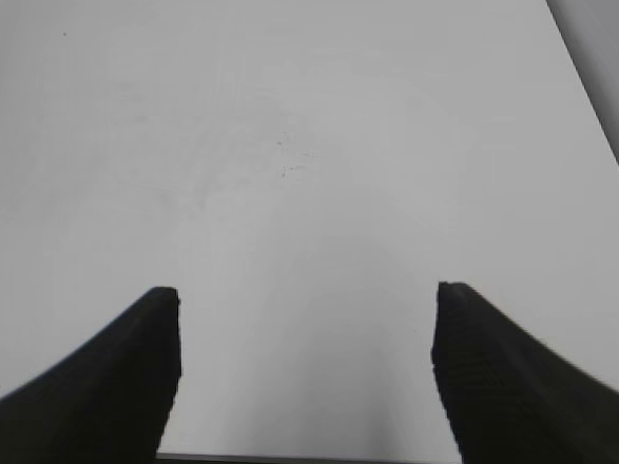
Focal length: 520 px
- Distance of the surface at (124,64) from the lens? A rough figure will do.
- 533 millimeters
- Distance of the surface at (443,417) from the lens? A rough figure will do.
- 353 millimeters
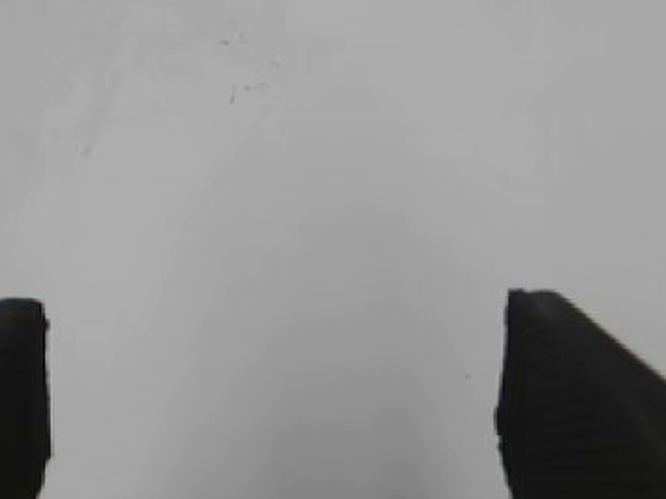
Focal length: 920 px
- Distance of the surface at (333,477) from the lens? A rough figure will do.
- 365 millimeters
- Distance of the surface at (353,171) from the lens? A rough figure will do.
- 442 millimeters
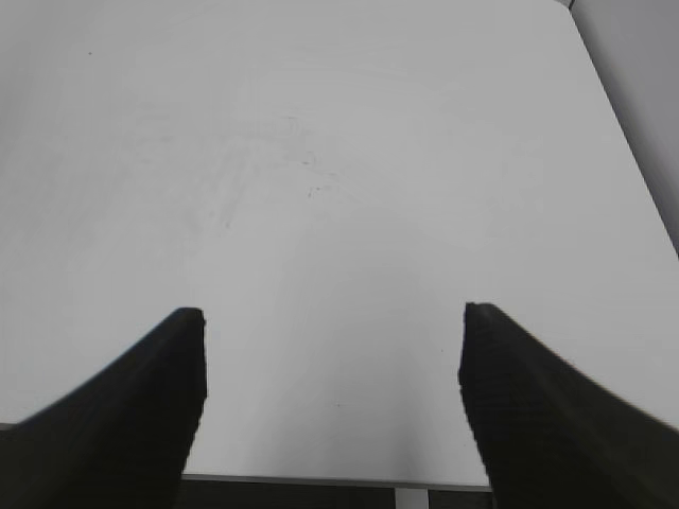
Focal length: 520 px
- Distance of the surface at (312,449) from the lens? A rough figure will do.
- 338 millimeters
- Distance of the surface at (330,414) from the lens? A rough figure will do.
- 352 millimeters
